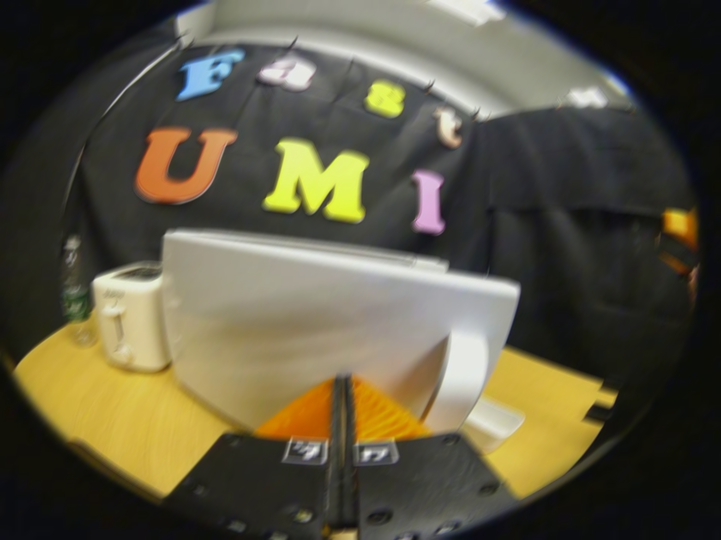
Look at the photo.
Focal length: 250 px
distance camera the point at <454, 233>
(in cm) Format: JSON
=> {"result_cm": 98.2}
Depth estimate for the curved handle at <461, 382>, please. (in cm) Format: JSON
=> {"result_cm": 10.5}
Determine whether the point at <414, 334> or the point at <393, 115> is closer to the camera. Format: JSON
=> {"result": "point at <414, 334>"}
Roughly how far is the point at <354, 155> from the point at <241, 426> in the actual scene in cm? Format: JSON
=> {"result_cm": 90.1}
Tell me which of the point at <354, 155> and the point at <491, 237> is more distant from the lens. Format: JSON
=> {"result": "point at <491, 237>"}
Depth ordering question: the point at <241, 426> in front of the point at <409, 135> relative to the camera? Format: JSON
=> {"result": true}
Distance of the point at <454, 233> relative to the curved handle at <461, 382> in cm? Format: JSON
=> {"result_cm": 97.8}
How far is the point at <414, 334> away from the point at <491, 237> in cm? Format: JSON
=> {"result_cm": 112.5}
